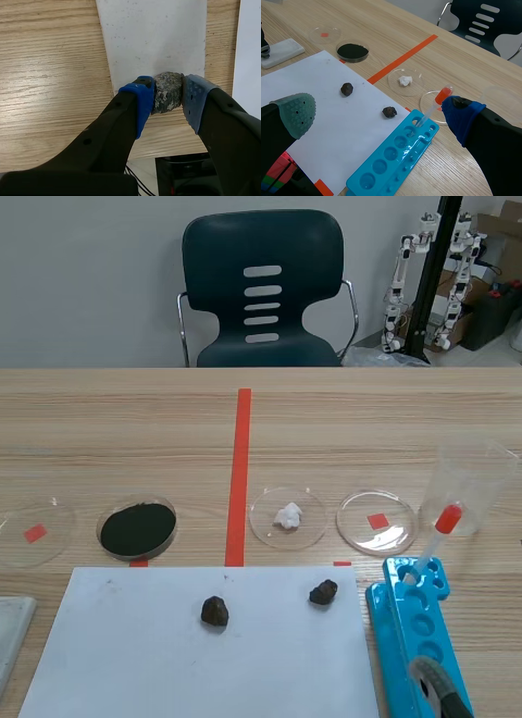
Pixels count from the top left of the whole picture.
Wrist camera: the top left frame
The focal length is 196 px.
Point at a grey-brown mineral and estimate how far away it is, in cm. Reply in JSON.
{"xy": [168, 91], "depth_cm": 13.8}
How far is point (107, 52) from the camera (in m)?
0.115
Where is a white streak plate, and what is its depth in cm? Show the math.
Pixel: (152, 20)
Opposite edges: (101, 27), (206, 27)
Apparent span = 206 - 101 = 105 px
True span: about 5.9 cm
Distance = focal length * true span / apparent span = 196 * 5.9 / 105 = 11.0 cm
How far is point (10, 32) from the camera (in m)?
0.119
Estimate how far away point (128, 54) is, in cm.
11.6
